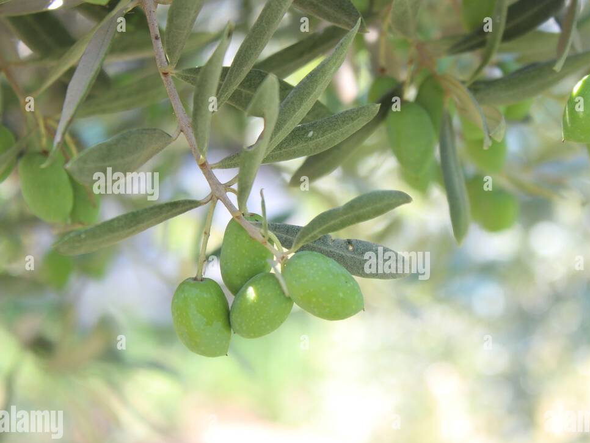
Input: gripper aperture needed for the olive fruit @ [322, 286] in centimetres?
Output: 1.5
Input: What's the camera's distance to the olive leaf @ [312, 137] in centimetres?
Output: 29.5
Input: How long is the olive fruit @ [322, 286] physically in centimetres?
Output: 2.3
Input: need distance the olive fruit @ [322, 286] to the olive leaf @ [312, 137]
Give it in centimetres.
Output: 4.7
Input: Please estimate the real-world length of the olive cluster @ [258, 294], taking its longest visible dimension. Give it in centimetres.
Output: 4.9
